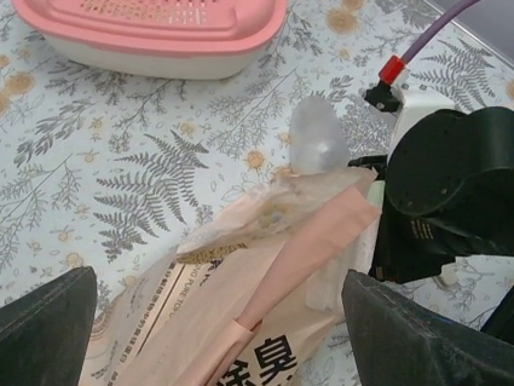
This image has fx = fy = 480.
Q: Determine the left-right offset of the bag near (237, 335) from the fingertips. Roughly is fine.
A: Right 6 mm
Q: Report the depth value at the flowery cloth near (9, 166).
a. 162 mm b. 480 mm c. 279 mm
A: b
Q: How much reach is still needed along the approach axis to get level with the litter box near (202, 34)?
a. 1675 mm b. 347 mm c. 763 mm d. 158 mm
A: b
Q: gripper to the litter box near (202, 34): go left or go right?
a. right b. left
A: b
Q: Do we move right or left to line up with the flowery cloth near (9, 166)?
a. right b. left
A: b
